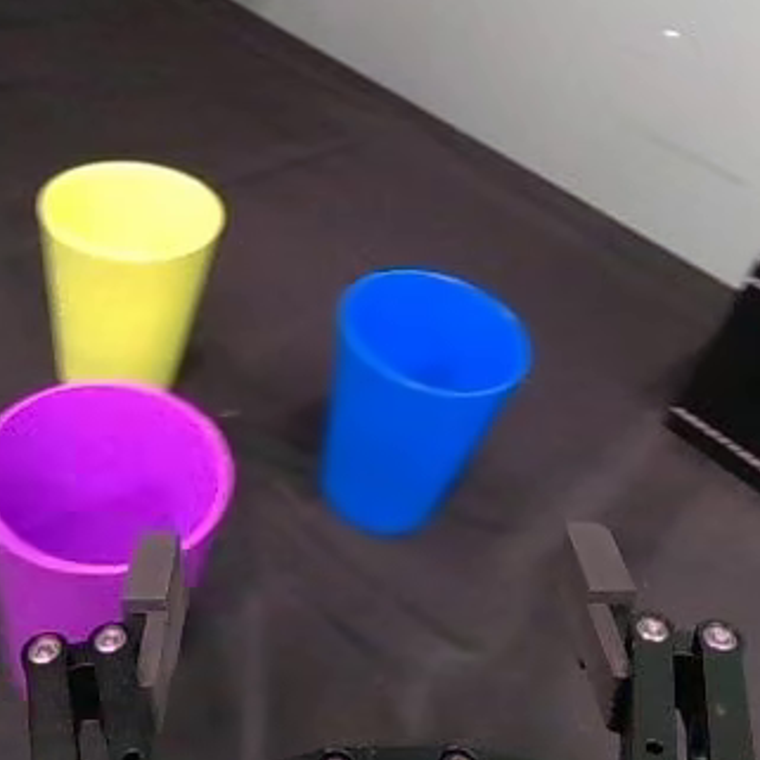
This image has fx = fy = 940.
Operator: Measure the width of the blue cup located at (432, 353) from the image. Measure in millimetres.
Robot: 56
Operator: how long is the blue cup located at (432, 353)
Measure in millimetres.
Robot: 93
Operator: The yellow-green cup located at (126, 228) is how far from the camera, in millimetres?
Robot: 367
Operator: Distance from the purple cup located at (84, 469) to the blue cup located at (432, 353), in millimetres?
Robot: 139
